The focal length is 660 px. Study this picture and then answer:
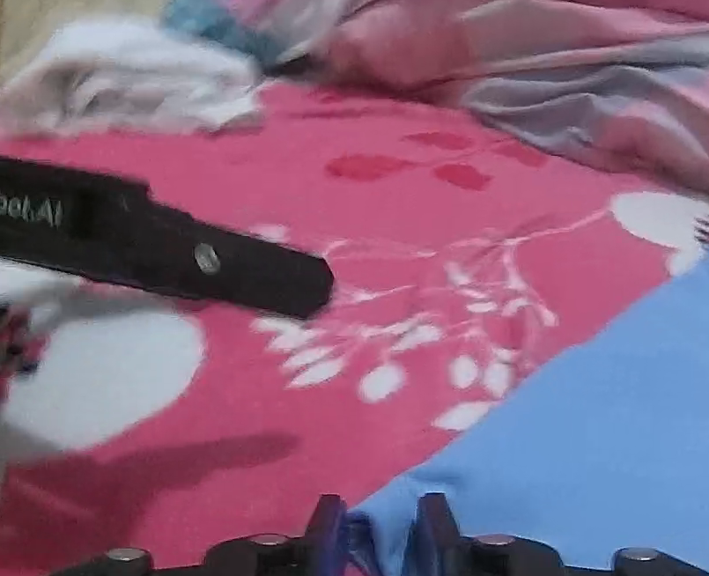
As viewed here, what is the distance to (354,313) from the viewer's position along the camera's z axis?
0.264 m

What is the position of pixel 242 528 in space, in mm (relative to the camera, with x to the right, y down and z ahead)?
(-30, 62, 161)

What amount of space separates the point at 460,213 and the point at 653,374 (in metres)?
0.191

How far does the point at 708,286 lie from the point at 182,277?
24.8cm

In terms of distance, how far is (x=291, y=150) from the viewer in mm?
465

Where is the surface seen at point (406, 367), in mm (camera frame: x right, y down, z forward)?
(18, 28, 230)

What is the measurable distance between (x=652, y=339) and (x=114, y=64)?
0.441m

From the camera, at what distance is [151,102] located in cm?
48.8

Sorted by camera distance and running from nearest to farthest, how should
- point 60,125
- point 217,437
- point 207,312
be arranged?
point 217,437, point 207,312, point 60,125

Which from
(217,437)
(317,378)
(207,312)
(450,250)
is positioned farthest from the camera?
(450,250)

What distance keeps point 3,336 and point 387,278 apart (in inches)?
6.60

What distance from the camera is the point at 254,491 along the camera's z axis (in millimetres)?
173

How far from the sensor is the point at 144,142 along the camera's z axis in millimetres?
461

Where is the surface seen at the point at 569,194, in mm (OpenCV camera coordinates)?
(151, -69, 446)

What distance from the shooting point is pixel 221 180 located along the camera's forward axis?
396 mm

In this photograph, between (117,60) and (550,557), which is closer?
(550,557)

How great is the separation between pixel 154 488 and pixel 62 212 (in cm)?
8.6

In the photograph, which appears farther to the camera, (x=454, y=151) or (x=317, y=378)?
(x=454, y=151)

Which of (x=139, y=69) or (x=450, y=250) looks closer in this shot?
(x=450, y=250)

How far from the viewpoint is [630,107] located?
474 mm

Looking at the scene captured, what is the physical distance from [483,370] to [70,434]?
0.473 ft

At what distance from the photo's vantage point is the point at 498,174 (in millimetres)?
464

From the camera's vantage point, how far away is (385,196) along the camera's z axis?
1.303 ft
